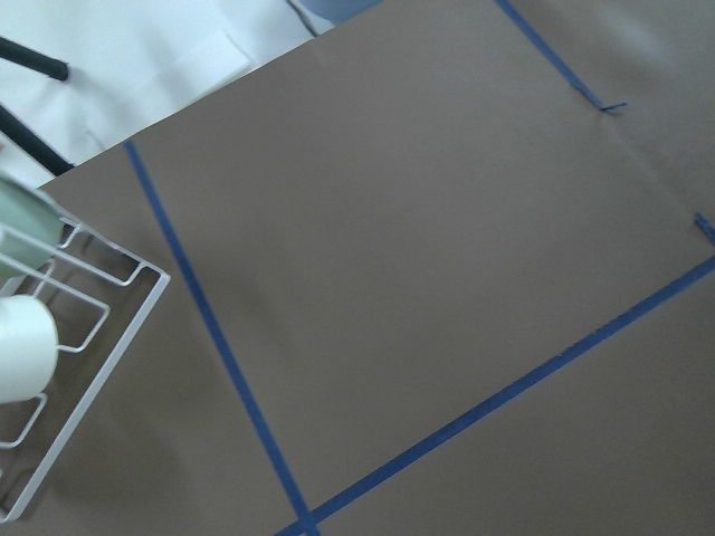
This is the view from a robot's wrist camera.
Query: So how far away from us is point 351,172 in this picture? (Unit: inches) Leave out the unit.
Result: 18.8
Query: What's the straight distance from point 103,350 over to point 351,172? (Unit: inches) Leave out the unit.
Result: 10.5
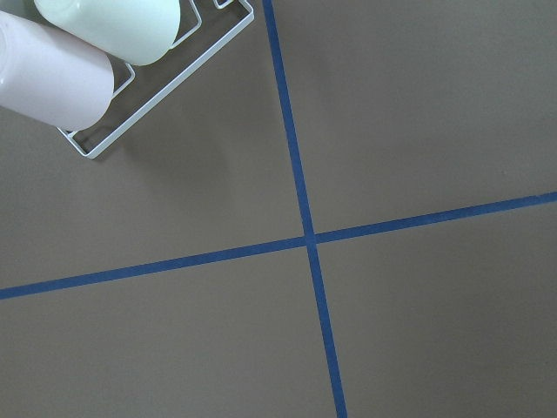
Query: So how far away from us is point 14,133 in this picture? (Unit: inches) Leave out the unit.
Result: 16.0
Query: What's the straight distance from point 527,374 over to point 14,133? (Unit: inches) Leave out the unit.
Result: 22.0
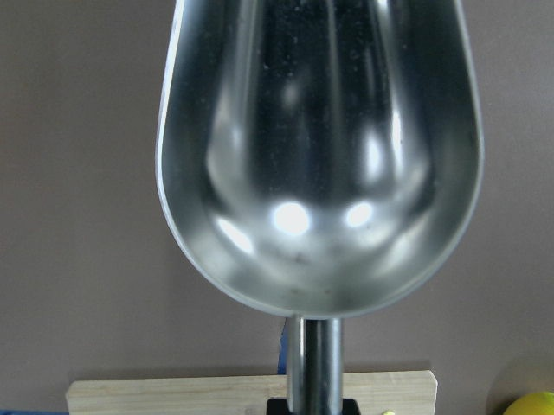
Query: So how far away from us is point 376,21 in this picture? (Unit: inches) Leave out the unit.
Result: 5.6
Query: What's the straight distance from point 22,276 over to point 102,135? (Unit: inches) Leave out the unit.
Result: 5.5
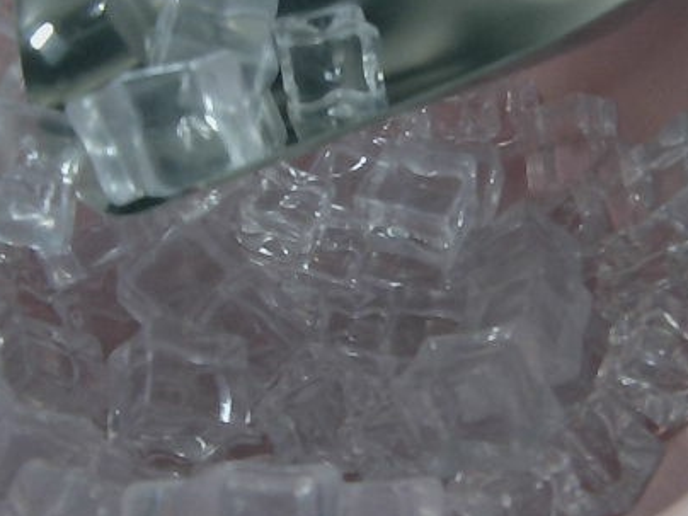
Query: So how far away from us is point 183,196 in this picture? (Unit: inches) Leave out the unit.
Result: 6.4
Query: What's the straight distance from point 239,513 over to point 445,142? (Unit: inches) Leave out the unit.
Result: 4.9
